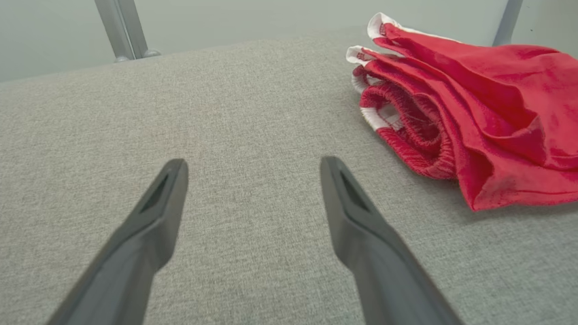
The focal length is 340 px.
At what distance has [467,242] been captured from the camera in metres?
0.190

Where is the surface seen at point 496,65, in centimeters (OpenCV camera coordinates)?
(14.0, -6.7, 24.4)

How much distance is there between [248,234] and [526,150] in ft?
0.519

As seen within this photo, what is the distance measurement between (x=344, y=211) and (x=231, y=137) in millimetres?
165

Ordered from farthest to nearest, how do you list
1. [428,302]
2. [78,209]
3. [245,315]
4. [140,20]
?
[140,20]
[78,209]
[245,315]
[428,302]

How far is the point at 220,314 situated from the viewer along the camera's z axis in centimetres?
15.5

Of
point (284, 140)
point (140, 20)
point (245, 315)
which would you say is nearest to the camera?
point (245, 315)

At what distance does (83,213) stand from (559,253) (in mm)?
260

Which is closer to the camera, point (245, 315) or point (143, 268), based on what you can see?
point (143, 268)

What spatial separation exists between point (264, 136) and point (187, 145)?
0.187ft

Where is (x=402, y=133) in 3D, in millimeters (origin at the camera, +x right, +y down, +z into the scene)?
(79, -21, 248)

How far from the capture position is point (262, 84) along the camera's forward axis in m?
0.303

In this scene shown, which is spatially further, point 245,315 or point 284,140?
point 284,140

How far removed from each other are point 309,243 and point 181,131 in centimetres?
13.1

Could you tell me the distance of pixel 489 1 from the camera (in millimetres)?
886

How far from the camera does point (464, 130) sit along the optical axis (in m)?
0.192

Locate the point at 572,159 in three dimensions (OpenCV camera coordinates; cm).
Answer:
(16.6, -0.2, 21.7)

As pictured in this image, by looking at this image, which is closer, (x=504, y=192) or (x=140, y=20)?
(x=504, y=192)

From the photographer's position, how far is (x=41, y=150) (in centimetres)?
23.0

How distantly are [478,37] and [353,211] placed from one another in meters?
1.047

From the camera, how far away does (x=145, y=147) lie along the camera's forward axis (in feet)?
0.766

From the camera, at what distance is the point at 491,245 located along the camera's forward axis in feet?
0.622

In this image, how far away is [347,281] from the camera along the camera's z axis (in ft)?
0.561
